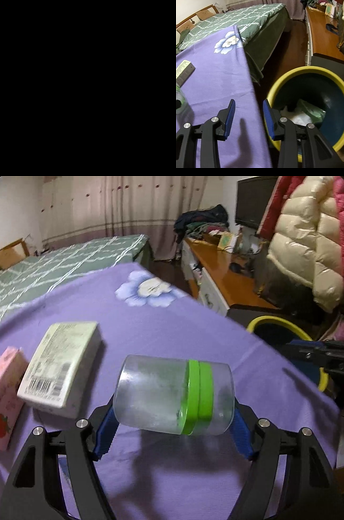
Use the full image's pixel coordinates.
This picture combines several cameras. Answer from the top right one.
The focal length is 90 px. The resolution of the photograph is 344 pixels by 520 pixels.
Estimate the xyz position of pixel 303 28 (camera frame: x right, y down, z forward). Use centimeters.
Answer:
(107.1, -126.4, 173.8)

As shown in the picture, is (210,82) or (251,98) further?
(210,82)

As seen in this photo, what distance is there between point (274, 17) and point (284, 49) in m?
0.543

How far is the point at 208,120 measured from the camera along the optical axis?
69mm

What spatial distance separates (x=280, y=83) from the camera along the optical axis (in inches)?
8.66

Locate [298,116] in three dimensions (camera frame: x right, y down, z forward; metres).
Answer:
(0.134, 0.112, 0.293)

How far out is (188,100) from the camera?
0.599 feet

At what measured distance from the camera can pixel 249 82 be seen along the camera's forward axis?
17.4 cm

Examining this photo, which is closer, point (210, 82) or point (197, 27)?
point (210, 82)

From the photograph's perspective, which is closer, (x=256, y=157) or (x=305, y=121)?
(x=256, y=157)

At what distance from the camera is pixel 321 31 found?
21.86 inches

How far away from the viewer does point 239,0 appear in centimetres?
206.7

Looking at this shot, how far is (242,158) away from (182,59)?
498mm

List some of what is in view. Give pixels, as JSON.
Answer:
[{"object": "yellow-rimmed bin", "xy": [341, 86]}]

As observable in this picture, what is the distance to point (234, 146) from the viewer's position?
0.371ft

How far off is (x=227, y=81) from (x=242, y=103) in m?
0.065

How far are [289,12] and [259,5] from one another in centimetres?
94.8

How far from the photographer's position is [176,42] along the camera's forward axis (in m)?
1.366
